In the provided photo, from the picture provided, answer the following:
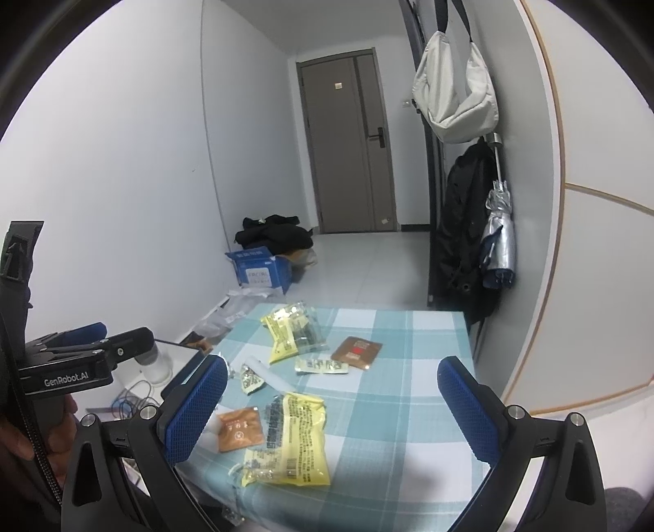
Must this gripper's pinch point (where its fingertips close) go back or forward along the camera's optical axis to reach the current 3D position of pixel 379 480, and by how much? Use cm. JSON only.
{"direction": "forward", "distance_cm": 6.9}

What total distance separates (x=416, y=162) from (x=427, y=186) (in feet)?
0.851

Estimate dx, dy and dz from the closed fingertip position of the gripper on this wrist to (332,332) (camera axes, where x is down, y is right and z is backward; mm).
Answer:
(48, -3, -310)

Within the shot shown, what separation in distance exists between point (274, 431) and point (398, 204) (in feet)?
7.991

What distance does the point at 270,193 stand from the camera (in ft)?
6.126

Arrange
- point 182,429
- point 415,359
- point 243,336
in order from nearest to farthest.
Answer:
point 182,429 < point 415,359 < point 243,336

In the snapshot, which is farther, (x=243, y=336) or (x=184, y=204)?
(x=184, y=204)

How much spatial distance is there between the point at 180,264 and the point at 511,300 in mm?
1290

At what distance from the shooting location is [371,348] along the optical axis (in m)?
0.389

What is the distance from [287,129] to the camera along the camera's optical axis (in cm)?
206.6

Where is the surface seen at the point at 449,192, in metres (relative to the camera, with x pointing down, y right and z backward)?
(-0.200, 0.254, -0.484)

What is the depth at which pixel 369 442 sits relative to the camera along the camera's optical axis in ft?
0.799

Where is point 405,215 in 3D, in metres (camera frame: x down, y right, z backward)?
(-0.697, 0.725, -2.413)

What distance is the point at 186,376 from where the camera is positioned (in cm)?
67.9

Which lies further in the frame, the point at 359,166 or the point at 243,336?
the point at 359,166

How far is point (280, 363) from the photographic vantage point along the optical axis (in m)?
0.384

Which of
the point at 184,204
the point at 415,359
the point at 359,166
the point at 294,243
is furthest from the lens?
the point at 359,166

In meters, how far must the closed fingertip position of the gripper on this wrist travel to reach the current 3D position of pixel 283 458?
0.185

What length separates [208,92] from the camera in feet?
3.397

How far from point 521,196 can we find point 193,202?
1.341 metres

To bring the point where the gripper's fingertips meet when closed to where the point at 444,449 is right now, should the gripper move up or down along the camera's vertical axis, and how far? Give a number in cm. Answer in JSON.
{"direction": "down", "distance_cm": 14.3}

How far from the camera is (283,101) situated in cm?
192.2

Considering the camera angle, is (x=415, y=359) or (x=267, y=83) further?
(x=267, y=83)

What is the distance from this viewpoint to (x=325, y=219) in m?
2.674

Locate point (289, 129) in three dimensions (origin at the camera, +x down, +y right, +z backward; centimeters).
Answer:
(-150.8, -42.6, -210.0)

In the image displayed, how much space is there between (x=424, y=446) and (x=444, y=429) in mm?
33

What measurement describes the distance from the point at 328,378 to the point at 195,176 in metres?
1.256
